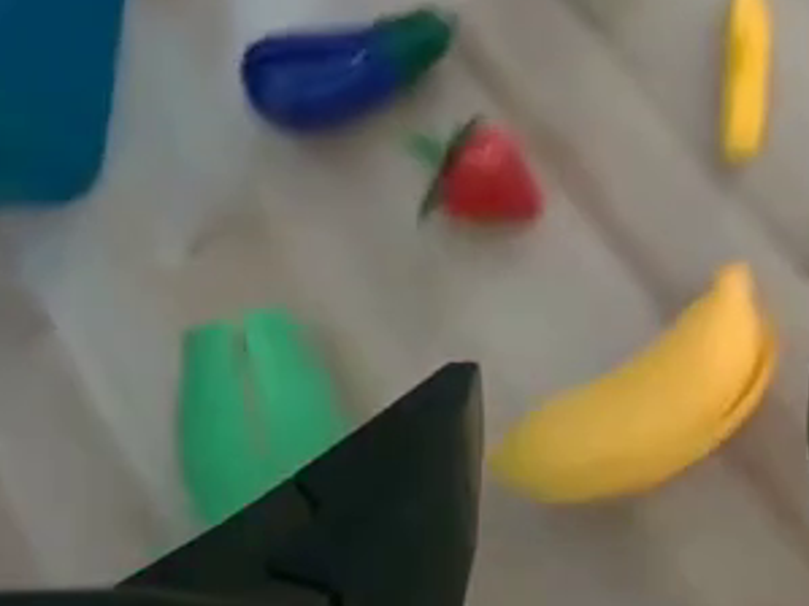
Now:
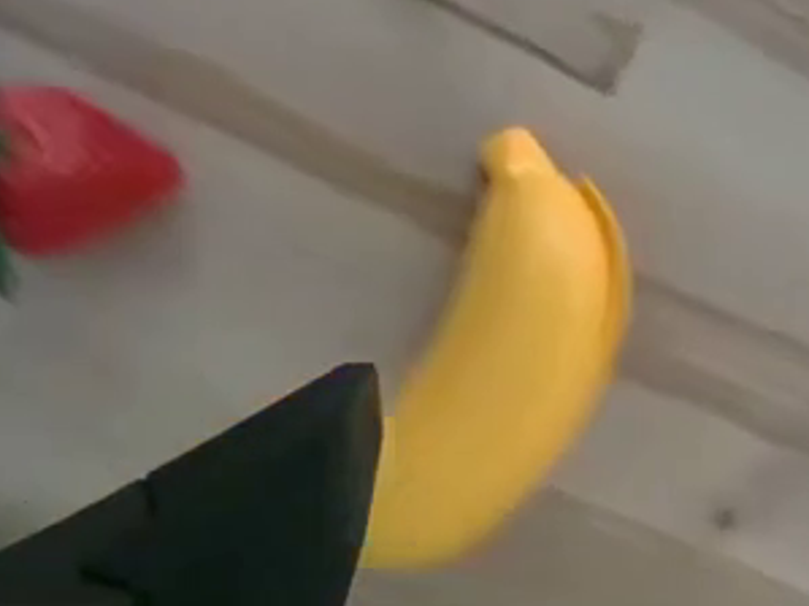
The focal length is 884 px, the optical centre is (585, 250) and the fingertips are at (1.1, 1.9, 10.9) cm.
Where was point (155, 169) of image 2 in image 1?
[530, 197]
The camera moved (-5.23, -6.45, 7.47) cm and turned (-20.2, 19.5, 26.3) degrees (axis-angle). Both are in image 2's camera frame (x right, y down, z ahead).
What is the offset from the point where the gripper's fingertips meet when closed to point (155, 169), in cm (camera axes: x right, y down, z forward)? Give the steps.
Match in image 1: (530, 197)
Lens distortion: small
Without the rotation = (530, 197) rotated by (20.2, -19.5, -26.3) degrees = (96, -34)
Parallax in y = -34 - 169 = -203 px
Pixels from centre = -34 - 250 = -284 px
Depth = (focal length * move down - pixels from centre * move ahead) / parallax = (884 * (-6.45) - (-284) * 7.47) / (-203) = (-5701.8 - (-2121.48)) / (-203) = -3580.32 / (-203) = 17.6 cm
Right of the camera = (x - centre x) * depth / focal length = (155 - 585) * 17.6 / 884 = -8.6 cm
Down from the camera = (y - centre y) * depth / focal length = (169 - 250) * 17.6 / 884 = -1.6 cm
Offset = (right, down, depth) - fingertips = (-8.6, -1.6, 17.6) - (1.1, 1.9, 10.9) = (-9.7, -3.5, 6.7) cm
Between the fingers? no
